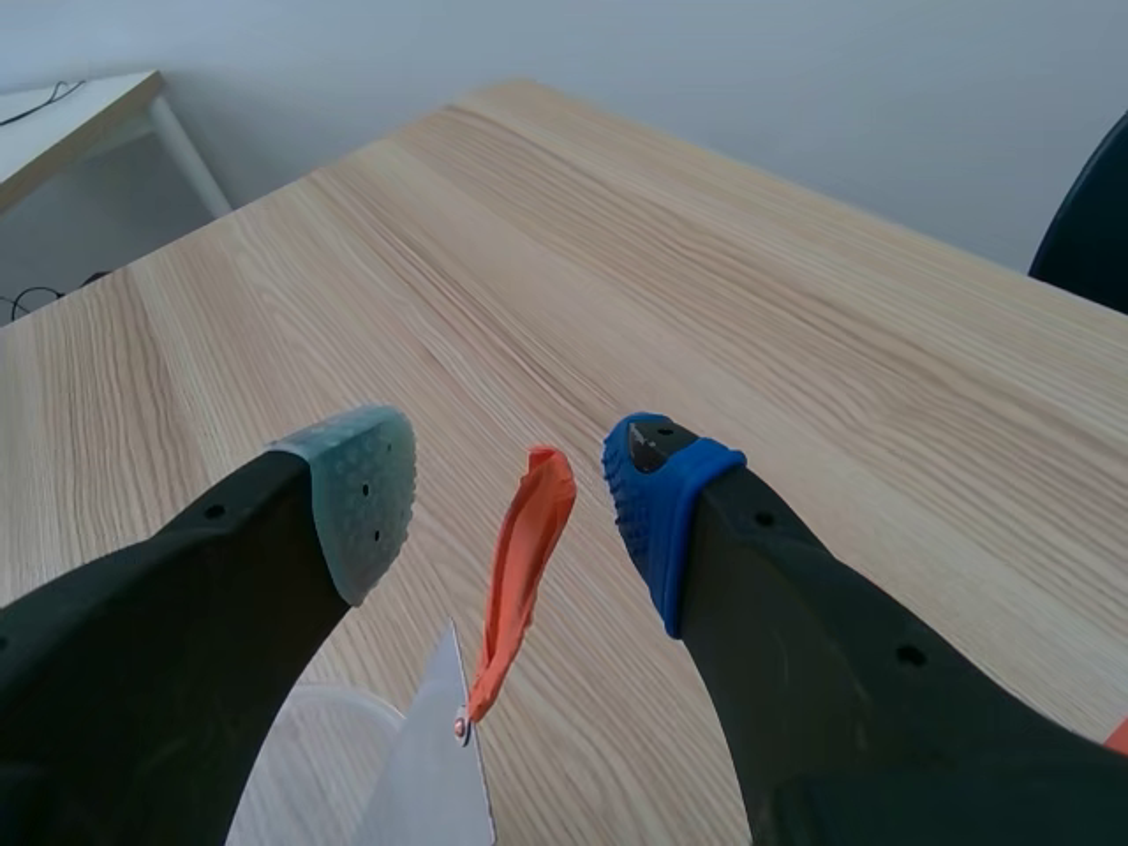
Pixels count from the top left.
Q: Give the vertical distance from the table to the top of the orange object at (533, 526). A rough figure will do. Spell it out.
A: Seventeen centimetres.
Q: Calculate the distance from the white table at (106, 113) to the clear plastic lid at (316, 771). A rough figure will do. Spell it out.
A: Ninety-nine centimetres.
